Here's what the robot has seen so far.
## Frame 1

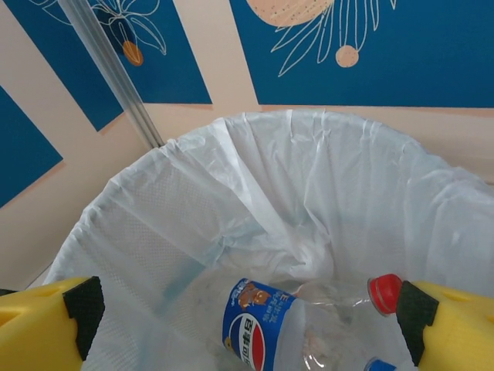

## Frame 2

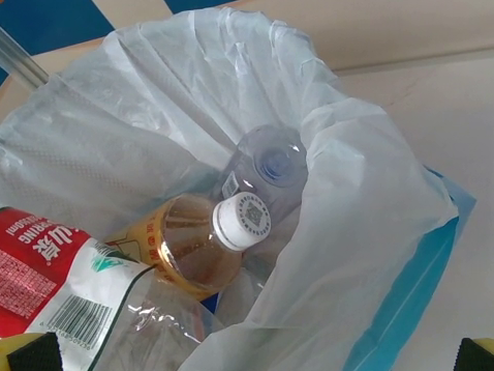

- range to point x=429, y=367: 13.0 inches
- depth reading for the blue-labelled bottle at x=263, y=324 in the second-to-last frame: 10.5 inches
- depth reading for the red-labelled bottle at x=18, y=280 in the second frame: 8.2 inches
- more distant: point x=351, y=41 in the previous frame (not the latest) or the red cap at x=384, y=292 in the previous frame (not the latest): point x=351, y=41 in the previous frame (not the latest)
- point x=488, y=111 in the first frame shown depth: 16.9 inches
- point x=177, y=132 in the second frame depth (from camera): 12.6 inches
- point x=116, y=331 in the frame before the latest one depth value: 9.2 inches
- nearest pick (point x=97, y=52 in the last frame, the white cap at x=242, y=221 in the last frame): the white cap at x=242, y=221 in the last frame
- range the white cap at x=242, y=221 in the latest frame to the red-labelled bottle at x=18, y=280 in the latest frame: 4.7 inches
